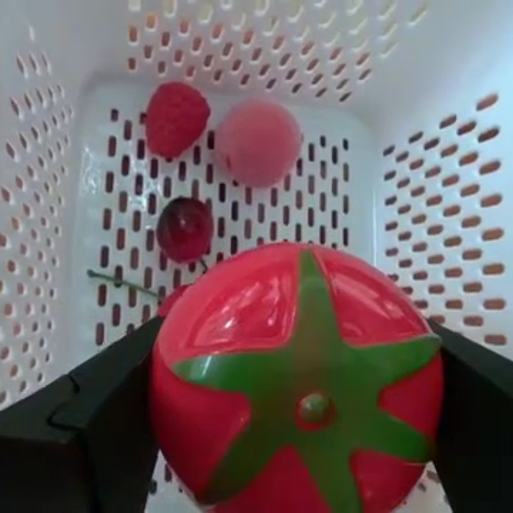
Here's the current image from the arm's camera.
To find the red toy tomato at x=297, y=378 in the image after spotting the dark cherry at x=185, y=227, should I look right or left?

right

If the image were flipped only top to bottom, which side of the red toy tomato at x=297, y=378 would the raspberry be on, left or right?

left

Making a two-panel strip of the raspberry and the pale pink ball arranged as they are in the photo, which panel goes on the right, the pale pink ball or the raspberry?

the pale pink ball

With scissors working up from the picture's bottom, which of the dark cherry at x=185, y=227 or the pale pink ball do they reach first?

the dark cherry

